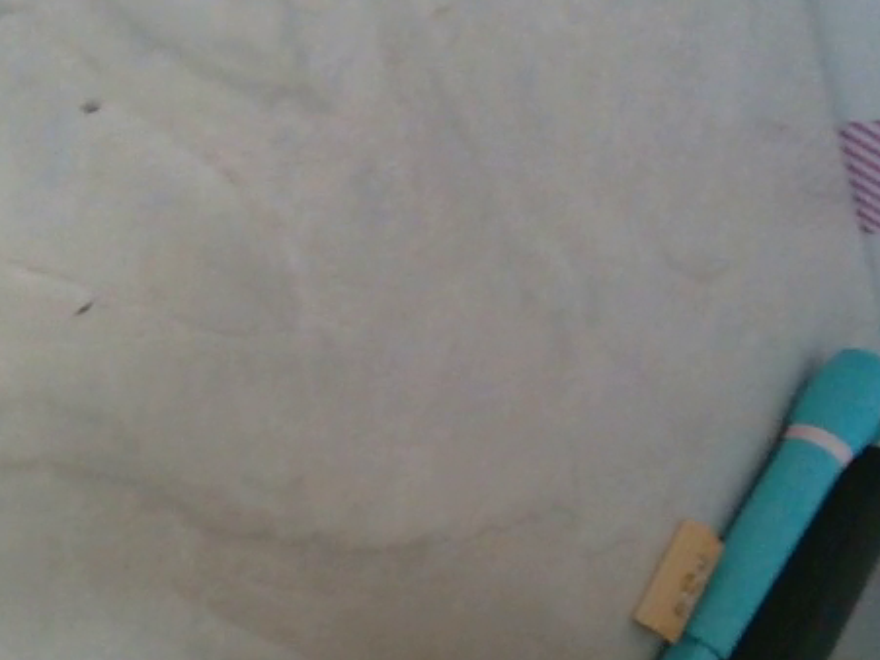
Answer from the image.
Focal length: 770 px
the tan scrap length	6.3 cm.
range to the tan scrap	40.5 cm.
